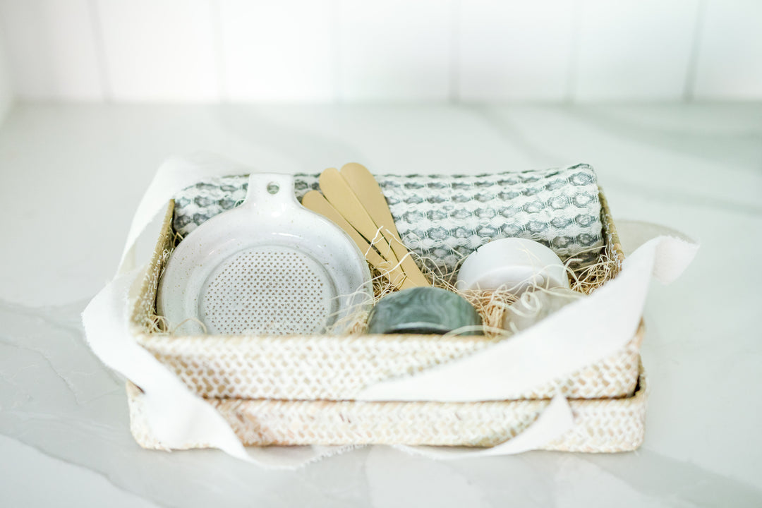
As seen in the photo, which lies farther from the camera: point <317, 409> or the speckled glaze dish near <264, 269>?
speckled glaze dish near <264, 269>
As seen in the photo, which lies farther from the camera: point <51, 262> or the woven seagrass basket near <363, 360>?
point <51, 262>
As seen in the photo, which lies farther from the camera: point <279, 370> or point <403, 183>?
point <403, 183>
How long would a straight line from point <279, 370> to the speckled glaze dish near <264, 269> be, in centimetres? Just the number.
11.9
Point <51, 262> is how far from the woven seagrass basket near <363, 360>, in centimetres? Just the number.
33.8
